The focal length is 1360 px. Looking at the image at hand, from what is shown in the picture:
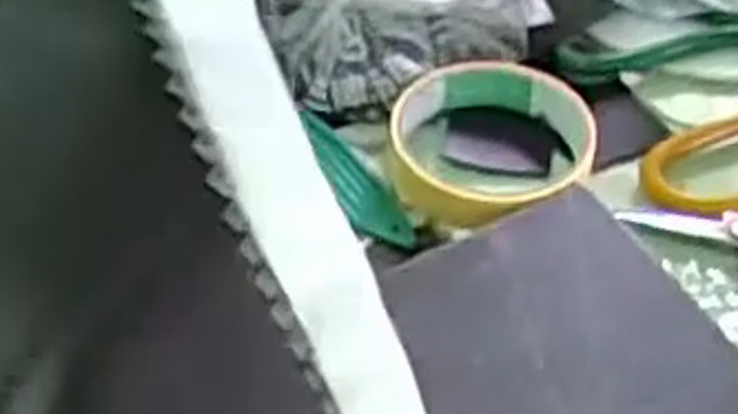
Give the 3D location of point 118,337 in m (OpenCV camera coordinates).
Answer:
(-0.042, 0.022, 0.231)

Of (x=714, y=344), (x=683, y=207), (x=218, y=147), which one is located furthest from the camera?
(x=683, y=207)

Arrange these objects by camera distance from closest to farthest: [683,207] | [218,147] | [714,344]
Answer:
[218,147], [714,344], [683,207]

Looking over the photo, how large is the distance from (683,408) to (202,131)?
0.282 metres

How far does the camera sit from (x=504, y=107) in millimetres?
596

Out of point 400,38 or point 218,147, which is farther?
point 400,38

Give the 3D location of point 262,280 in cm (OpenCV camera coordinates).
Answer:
(-1.8, 1.3, 23.5)

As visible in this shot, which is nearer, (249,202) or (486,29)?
(249,202)

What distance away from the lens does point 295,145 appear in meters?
0.233

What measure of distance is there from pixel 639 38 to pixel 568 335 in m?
0.189

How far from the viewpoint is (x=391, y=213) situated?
0.547 metres

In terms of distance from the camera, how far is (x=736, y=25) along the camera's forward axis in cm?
63.2

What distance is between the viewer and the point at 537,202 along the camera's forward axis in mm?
533

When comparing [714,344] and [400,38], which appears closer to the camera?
[714,344]

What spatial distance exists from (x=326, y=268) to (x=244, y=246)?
14mm

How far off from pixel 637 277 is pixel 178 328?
300mm

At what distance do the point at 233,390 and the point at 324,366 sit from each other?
1.6 cm

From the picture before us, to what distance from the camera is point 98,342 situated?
0.230m

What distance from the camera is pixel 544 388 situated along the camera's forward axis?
474 millimetres

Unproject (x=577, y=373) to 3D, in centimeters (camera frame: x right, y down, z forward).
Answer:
(7.4, 5.9, 47.7)

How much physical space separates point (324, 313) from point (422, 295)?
0.264 m

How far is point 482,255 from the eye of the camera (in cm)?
51.0

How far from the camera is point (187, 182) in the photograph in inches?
9.18
